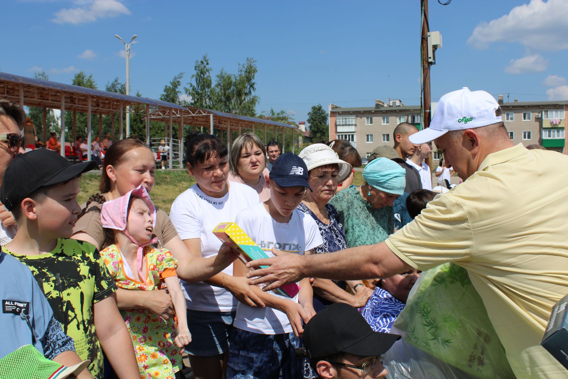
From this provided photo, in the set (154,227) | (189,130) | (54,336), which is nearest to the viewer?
(54,336)

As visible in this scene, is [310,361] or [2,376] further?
[310,361]

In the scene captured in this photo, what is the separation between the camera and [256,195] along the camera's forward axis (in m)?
3.49

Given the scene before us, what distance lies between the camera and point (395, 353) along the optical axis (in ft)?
7.77

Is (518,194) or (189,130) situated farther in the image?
(189,130)

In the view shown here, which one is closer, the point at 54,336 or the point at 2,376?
the point at 2,376

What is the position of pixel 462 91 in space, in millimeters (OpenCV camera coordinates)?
(1011, -555, 2291)

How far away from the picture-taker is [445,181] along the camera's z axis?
9883mm

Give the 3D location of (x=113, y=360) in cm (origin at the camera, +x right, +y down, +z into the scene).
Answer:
(-87, 87, 207)

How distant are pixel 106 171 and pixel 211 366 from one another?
64.0 inches

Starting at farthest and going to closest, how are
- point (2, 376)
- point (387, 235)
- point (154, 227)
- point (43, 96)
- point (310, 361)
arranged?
1. point (43, 96)
2. point (387, 235)
3. point (154, 227)
4. point (310, 361)
5. point (2, 376)

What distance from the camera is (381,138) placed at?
75000 millimetres

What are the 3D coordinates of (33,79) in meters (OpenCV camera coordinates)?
(-9.20, -4.02, 14.86)

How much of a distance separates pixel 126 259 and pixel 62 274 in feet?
2.31

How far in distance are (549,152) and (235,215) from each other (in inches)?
83.2

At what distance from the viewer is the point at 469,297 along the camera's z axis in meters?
2.04

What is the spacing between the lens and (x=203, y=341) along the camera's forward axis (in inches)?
118

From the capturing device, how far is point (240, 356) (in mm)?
2568

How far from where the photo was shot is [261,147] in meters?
4.28

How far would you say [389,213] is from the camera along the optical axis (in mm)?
3805

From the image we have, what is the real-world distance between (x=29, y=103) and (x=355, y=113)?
6570 centimetres

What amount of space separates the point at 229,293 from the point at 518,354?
1875mm

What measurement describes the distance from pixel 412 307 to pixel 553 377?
0.71 metres
